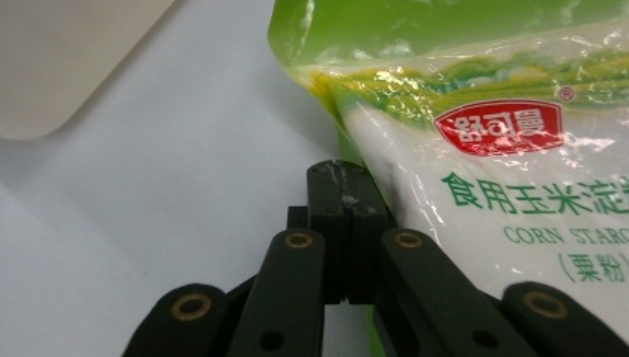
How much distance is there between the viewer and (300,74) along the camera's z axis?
4.23 inches

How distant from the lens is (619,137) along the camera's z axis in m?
0.091

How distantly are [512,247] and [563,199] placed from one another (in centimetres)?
2.1

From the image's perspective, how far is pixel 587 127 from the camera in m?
0.093

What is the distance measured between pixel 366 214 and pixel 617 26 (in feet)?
0.407

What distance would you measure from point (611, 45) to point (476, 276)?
10.3cm

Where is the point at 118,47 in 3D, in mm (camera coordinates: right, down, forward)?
(-82, -55, 136)

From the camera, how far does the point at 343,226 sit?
0.078m

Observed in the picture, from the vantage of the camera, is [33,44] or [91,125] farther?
[91,125]

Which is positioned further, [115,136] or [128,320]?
[115,136]

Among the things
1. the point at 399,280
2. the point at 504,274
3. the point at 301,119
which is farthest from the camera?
the point at 301,119

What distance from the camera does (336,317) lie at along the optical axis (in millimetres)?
106

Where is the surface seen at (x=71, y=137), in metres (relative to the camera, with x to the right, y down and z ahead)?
(-0.106, -0.018, 0.143)

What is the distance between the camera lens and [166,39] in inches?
5.94

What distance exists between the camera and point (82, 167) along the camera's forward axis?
137 millimetres

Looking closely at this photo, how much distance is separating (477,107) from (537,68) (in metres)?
0.043

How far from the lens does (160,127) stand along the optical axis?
0.452 ft

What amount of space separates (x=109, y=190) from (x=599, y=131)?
17.0 cm

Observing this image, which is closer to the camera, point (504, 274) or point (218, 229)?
point (504, 274)

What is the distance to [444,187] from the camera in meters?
0.090

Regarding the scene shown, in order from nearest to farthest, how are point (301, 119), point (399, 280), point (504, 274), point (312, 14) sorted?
1. point (399, 280)
2. point (504, 274)
3. point (312, 14)
4. point (301, 119)

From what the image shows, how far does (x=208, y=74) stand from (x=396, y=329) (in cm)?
12.4

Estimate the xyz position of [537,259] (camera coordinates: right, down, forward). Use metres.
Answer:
(0.058, 0.021, 0.084)
